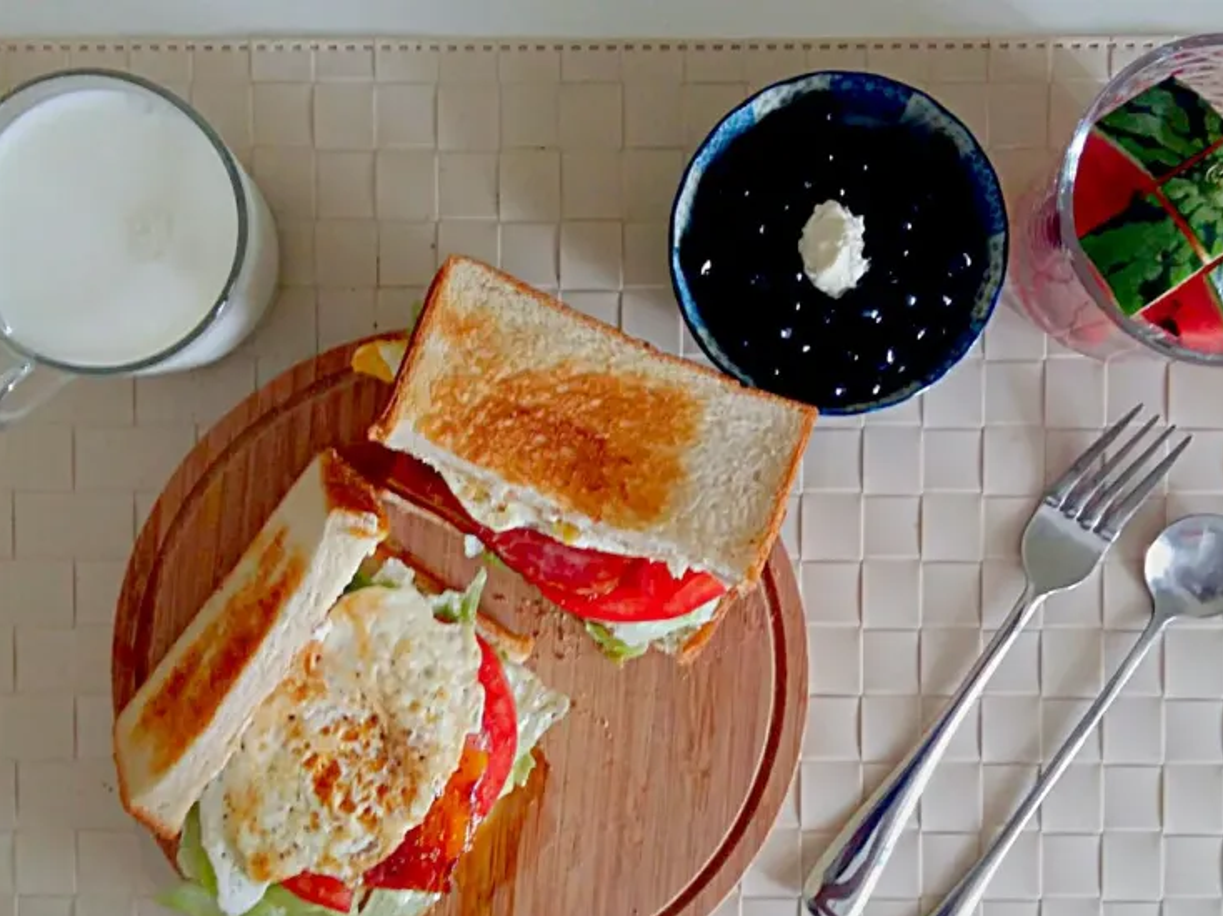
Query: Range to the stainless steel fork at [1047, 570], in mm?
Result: About 570 mm.
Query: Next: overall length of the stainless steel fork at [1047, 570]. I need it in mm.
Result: Roughly 191 mm.
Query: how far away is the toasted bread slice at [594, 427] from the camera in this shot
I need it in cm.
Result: Roughly 54.4 cm from the viewpoint.
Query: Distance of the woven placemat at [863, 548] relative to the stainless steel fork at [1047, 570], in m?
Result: The distance is about 0.059 m.
